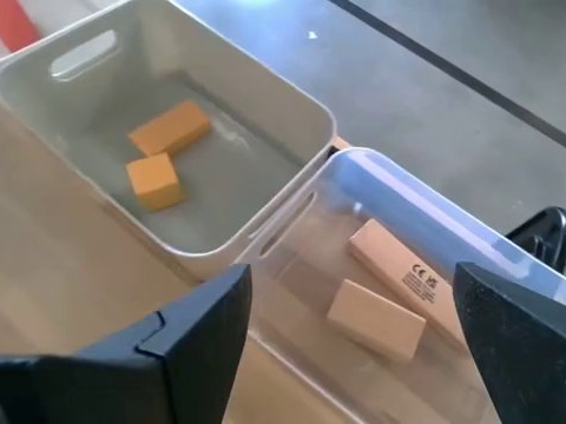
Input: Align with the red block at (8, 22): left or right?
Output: left
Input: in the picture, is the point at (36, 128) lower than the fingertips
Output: nope
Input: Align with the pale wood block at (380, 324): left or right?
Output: right
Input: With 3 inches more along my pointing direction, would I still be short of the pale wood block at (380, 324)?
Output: yep
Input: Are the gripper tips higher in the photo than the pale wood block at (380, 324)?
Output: yep
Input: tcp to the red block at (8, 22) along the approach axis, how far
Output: approx. 280 millimeters
